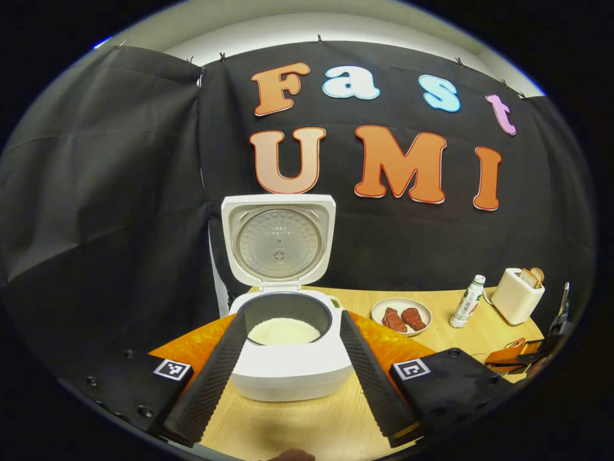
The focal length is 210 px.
<question>the depth at the rice cooker at (292, 362)? Measure in meters.</question>
<answer>~0.238 m</answer>
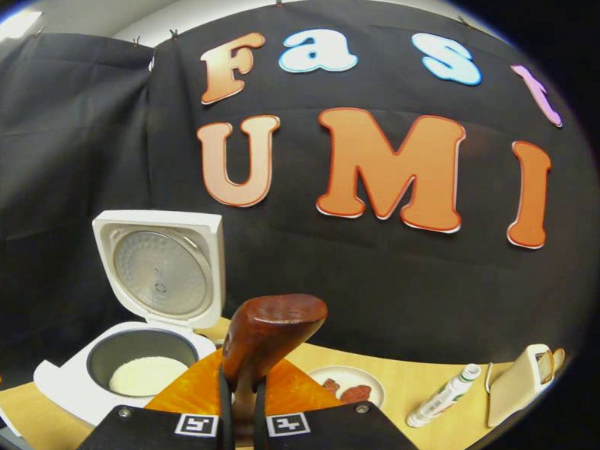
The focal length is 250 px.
<question>the depth at the spot at (330, 334)? Measure in meters.</question>
<answer>~0.621 m</answer>
